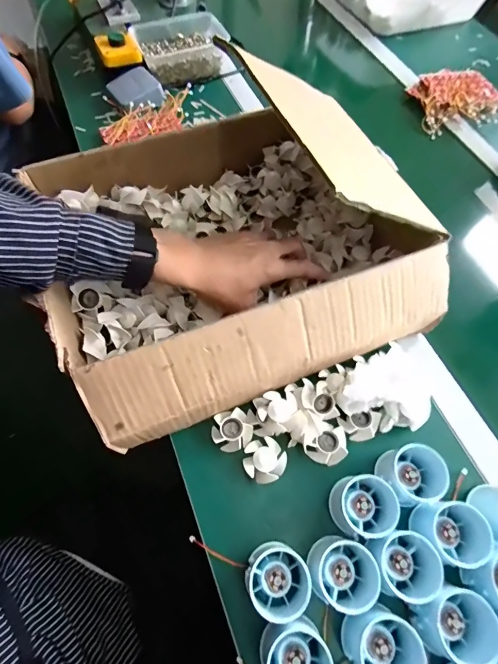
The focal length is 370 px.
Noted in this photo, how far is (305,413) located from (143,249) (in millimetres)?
232

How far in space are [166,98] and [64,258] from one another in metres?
0.517

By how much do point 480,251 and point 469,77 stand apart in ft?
1.150

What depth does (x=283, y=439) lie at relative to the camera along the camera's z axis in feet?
1.322

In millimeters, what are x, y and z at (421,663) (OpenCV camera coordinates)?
(135, 259, 286)

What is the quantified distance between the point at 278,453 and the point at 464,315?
0.699 meters

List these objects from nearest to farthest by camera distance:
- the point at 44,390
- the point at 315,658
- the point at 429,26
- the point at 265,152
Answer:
the point at 315,658, the point at 265,152, the point at 44,390, the point at 429,26

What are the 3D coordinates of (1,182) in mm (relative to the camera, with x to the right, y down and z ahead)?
(-215, -130, 317)

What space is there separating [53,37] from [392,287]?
932 mm

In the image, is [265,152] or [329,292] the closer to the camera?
[329,292]

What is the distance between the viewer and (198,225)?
49.2 centimetres

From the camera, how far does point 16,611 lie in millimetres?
379

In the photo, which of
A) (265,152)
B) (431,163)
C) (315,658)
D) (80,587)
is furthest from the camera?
(431,163)

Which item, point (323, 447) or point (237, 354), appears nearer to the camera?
point (237, 354)

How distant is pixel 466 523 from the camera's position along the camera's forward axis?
359 millimetres

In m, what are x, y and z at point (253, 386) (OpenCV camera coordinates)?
(0.005, 0.055, 0.372)

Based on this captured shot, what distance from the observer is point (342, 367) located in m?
0.435

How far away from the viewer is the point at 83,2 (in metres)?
0.744

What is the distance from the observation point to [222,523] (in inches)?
14.42

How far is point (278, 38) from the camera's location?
1415mm

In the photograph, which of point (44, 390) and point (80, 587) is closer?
point (80, 587)

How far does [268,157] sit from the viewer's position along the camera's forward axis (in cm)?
52.7

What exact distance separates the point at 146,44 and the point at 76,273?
2.121ft
